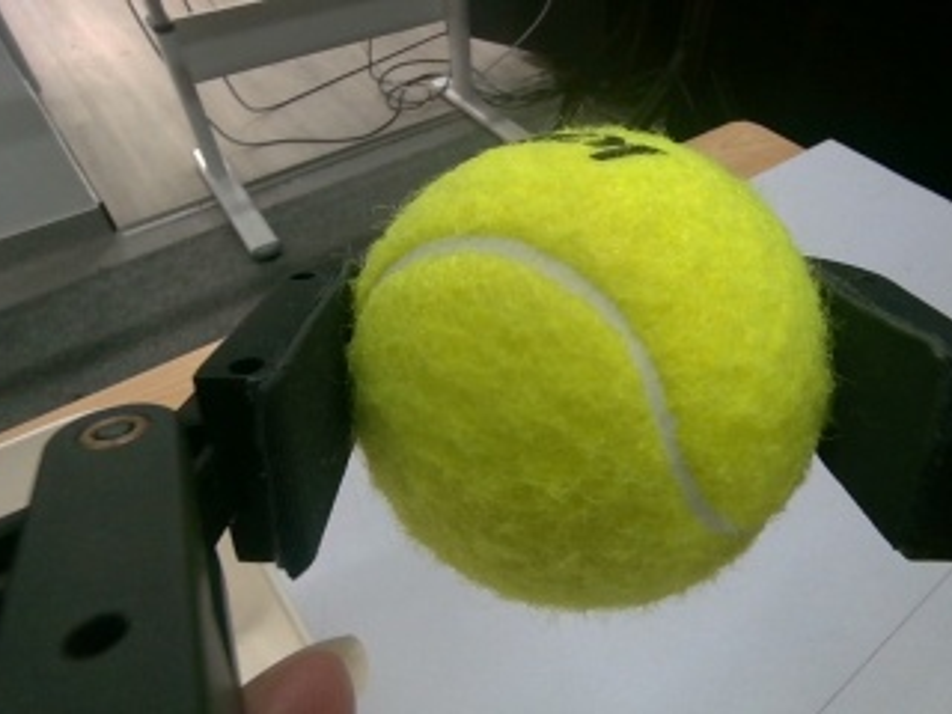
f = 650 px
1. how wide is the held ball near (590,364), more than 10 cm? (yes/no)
No.
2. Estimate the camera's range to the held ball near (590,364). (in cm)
8 cm.
